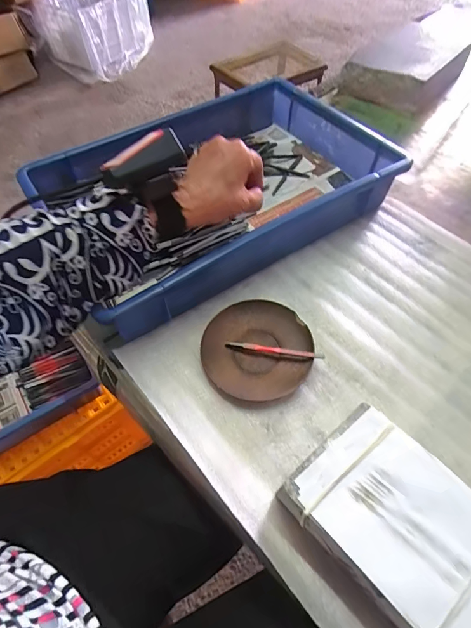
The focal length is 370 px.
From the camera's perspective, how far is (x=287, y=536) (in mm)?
299

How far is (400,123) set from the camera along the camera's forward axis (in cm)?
64.2

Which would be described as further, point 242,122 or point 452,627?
point 242,122

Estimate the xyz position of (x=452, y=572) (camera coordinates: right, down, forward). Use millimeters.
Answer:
(142, 168, 240)

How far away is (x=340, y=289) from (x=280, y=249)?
0.284 ft

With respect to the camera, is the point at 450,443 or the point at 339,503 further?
the point at 450,443

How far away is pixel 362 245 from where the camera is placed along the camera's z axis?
0.476 m

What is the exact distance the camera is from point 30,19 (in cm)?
163.8

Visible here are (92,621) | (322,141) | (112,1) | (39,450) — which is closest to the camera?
(92,621)

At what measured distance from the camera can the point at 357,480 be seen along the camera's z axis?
0.887 ft

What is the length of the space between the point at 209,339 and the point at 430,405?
22.9 cm

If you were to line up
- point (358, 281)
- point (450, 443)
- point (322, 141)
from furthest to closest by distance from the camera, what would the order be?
point (322, 141), point (358, 281), point (450, 443)

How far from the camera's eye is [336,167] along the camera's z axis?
22.27 inches

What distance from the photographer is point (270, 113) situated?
627 millimetres

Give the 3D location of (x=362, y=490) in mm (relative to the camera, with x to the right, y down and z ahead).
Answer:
(92, 128, 267)

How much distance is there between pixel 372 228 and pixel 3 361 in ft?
1.465

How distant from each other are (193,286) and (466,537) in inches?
12.21

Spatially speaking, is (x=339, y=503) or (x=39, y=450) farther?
(x=39, y=450)

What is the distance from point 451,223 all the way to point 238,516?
0.464 meters

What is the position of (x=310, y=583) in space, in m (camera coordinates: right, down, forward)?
(0.057, 0.206, 0.282)

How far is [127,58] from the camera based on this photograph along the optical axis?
6.804 ft

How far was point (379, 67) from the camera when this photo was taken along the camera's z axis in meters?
0.640

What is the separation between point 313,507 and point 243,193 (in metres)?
0.283
